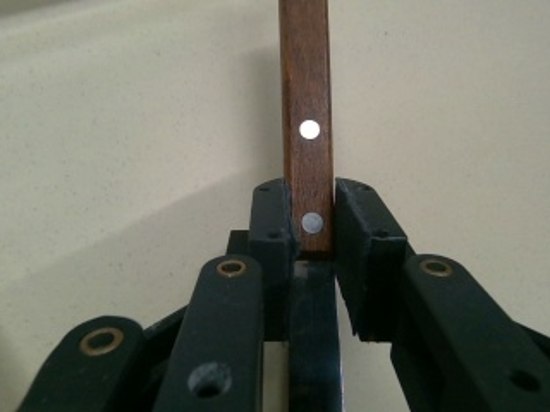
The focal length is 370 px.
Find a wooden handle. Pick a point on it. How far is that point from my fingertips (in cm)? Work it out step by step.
Where the fingertips would meet: at (306, 212), depth ≈ 11.2 cm
Wooden handle: at (299, 81), depth ≈ 10.0 cm
Forward = object depth - fingertip depth = 10.0 - 11.2 = -1.2 cm
Right of the fingertips ≈ -0.3 cm
Down from the fingertips ≈ -3.5 cm
Distance = sqrt(forward^2 + right^2 + down^2) = sqrt((-1.2)^2 + (-0.3)^2 + (-3.5)^2) = 3.7 cm
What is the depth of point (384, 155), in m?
0.152
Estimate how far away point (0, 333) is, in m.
0.092
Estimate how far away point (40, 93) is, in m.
0.115
